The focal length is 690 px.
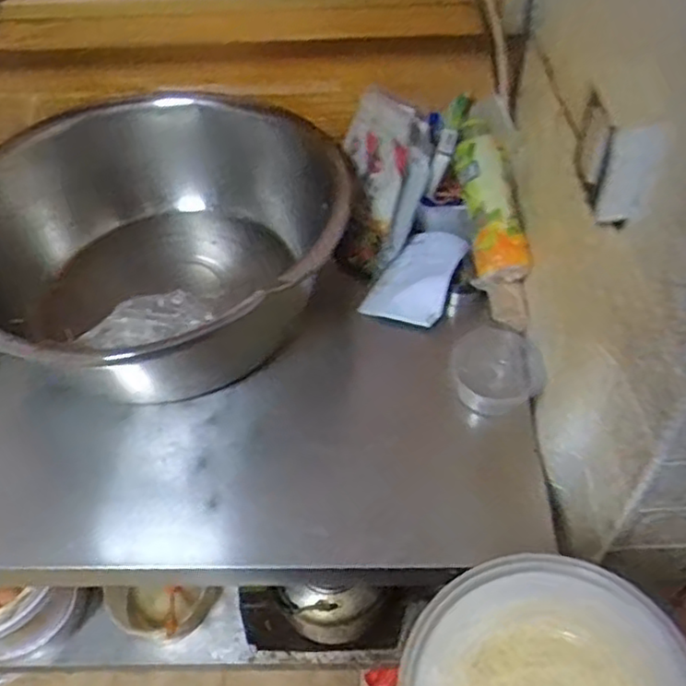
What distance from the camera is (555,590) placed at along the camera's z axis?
16.83 inches

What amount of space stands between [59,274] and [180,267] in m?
0.178

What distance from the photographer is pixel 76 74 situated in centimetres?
98.6

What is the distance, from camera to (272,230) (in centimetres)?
98.4

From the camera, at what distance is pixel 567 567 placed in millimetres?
426

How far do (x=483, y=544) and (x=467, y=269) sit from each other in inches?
14.37

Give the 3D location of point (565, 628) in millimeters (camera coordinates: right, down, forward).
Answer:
(135, 174, 422)

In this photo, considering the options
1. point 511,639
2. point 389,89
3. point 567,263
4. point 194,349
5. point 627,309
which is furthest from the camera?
point 389,89

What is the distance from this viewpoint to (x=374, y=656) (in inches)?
47.69

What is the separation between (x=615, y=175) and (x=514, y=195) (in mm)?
404

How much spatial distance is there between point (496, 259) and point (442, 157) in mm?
154

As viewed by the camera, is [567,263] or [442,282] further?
[442,282]

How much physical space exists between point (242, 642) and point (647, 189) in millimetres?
1068

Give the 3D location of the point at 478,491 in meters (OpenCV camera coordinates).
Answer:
(0.169, 0.187, 0.870)

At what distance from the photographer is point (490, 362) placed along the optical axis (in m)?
0.828

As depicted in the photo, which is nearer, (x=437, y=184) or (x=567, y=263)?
(x=567, y=263)

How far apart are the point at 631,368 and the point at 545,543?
34.3 centimetres

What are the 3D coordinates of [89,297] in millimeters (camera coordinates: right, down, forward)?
(-328, -59, 901)

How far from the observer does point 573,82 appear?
0.636 meters

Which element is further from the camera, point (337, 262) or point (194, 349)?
point (337, 262)

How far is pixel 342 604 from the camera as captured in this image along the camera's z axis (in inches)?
44.20

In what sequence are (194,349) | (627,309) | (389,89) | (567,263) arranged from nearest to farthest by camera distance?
1. (627,309)
2. (567,263)
3. (194,349)
4. (389,89)

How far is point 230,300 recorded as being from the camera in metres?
0.970
